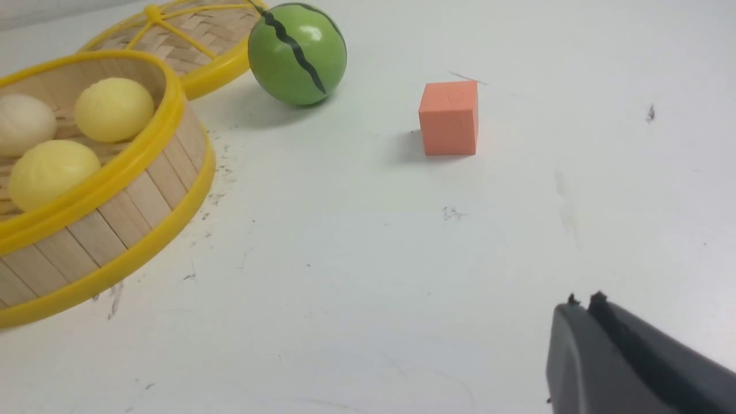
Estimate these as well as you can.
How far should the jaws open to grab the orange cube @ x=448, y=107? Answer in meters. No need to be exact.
Width-wise, the orange cube @ x=448, y=107 comes in at 0.04 m.
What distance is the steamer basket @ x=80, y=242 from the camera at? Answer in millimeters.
Relative to the camera, the steamer basket @ x=80, y=242 sits at a depth of 300 mm.
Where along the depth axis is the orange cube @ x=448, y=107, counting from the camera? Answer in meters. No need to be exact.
The depth of the orange cube @ x=448, y=107 is 0.32 m.
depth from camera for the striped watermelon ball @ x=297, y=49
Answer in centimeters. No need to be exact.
The depth of the striped watermelon ball @ x=297, y=49 is 37 cm.
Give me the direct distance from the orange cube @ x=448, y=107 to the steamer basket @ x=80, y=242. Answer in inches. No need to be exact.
The orange cube @ x=448, y=107 and the steamer basket @ x=80, y=242 are 9 in apart.
